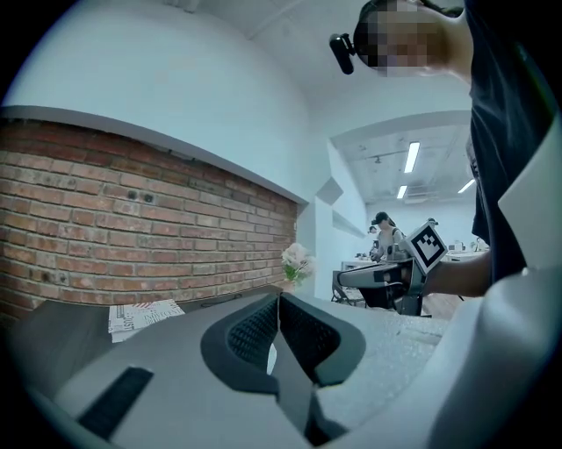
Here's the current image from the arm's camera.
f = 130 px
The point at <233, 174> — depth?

72.8 cm.

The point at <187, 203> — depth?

53.5 cm.

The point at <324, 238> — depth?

118.4 cm.

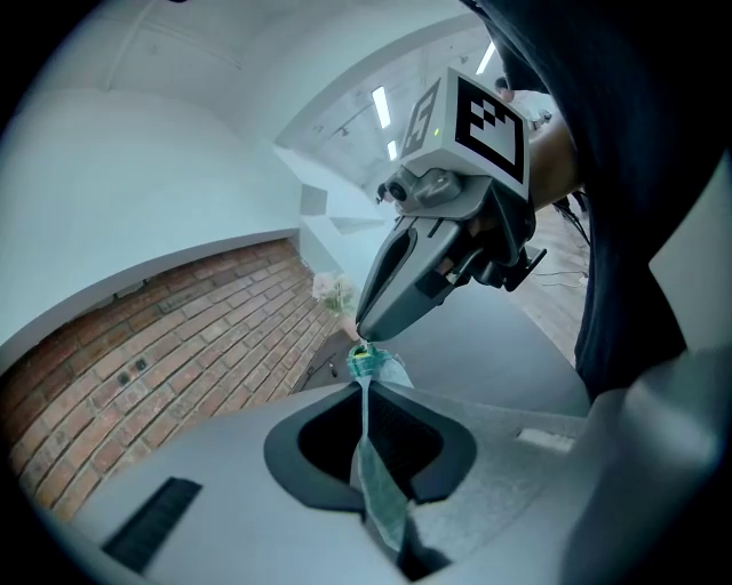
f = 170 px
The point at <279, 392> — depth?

59.2 cm.

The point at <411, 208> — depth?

12.8 cm.

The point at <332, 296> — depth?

57.9 cm.

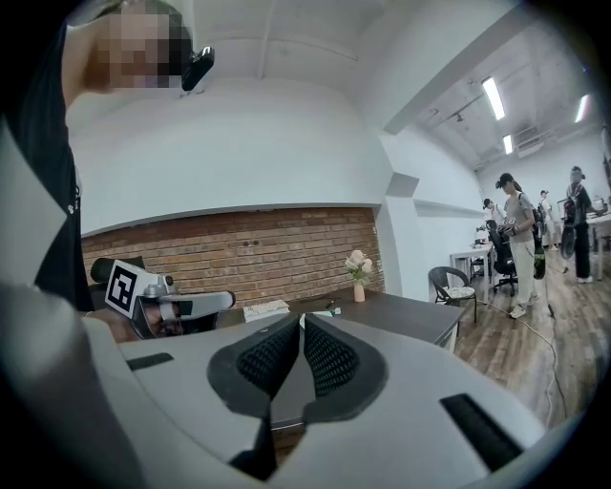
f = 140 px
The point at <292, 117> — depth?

105.0 cm.

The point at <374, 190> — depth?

116.3 cm.

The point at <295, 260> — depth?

103.2 cm.

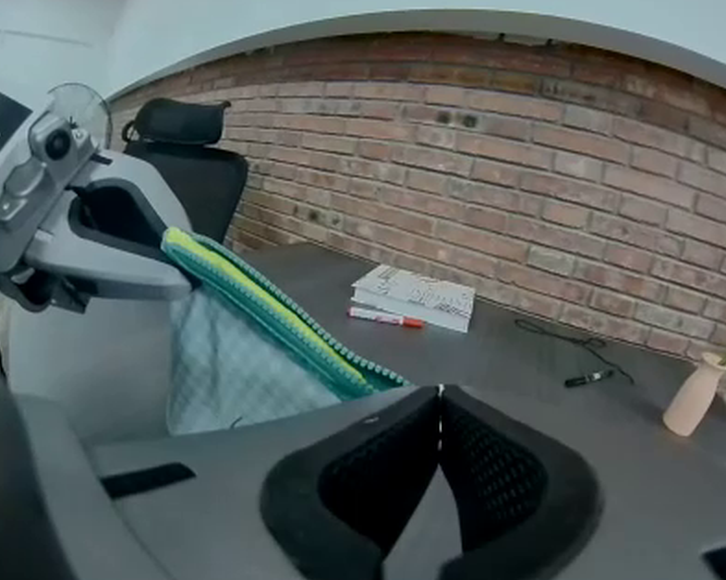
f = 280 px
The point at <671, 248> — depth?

37.3 cm.

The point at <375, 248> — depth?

82.5 cm.

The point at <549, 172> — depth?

49.8 cm.

